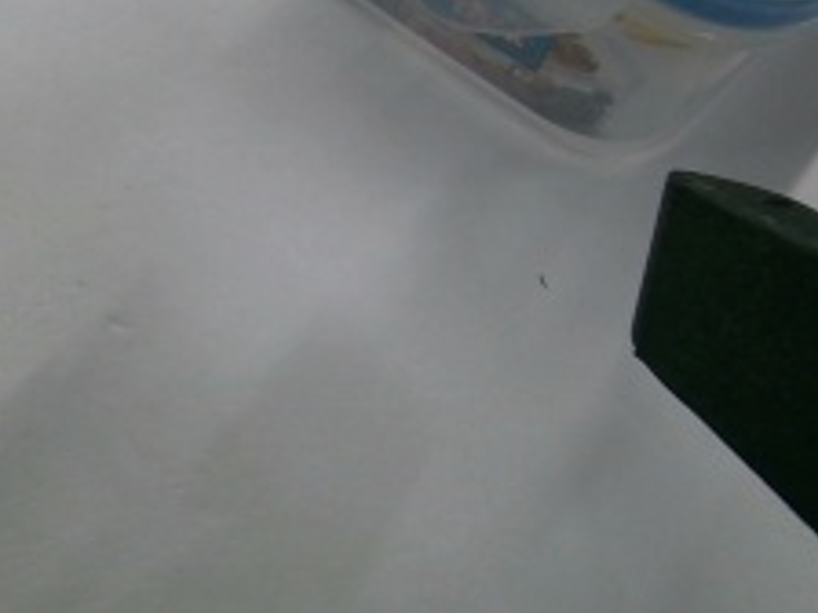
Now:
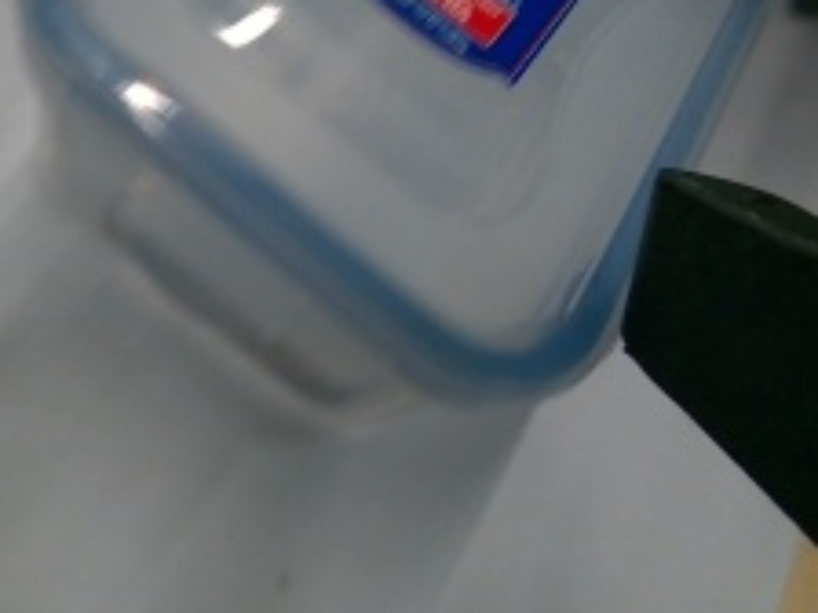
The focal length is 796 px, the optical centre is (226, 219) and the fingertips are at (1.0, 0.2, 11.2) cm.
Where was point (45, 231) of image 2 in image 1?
[315, 10]
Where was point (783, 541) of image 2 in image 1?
out of view
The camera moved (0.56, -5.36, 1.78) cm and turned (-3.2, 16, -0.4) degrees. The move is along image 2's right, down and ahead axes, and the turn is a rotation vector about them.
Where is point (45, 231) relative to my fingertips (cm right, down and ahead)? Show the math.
In image 1: (315, 10)
Lens distortion: small
Without the rotation = (315, 10) rotated by (3.2, -16, 0.4) degrees = (92, -41)
Parallax in y = -41 - 231 = -272 px
Pixels from centre = -41 - 219 = -260 px
Depth = (focal length * move down - pixels from centre * move ahead) / parallax = (796 * (-5.36) - (-260) * 1.78) / (-272) = (-4266.56 - (-462.8)) / (-272) = -3803.76 / (-272) = 14.0 cm
Right of the camera = (x - centre x) * depth / focal length = (45 - 226) * 14.0 / 796 = -3.2 cm
Down from the camera = (y - centre y) * depth / focal length = (231 - 219) * 14.0 / 796 = 0.2 cm
Offset = (right, down, depth) - fingertips = (-3.2, 0.2, 14.0) - (1.0, 0.2, 11.2) = (-4.2, 0.0, 2.8) cm
Between the fingers? no
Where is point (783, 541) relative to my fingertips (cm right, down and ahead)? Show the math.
In image 1: out of view, so can't triangulate
Estimated depth: about 15.0 cm
Right of the camera: about 10.6 cm
Down from the camera: about 6.2 cm
Offset = (right, down, depth) - fingertips = (10.6, 6.2, 15.0) - (1.0, 0.2, 11.2) = (9.6, 6.0, 3.8) cm
Between the fingers? no
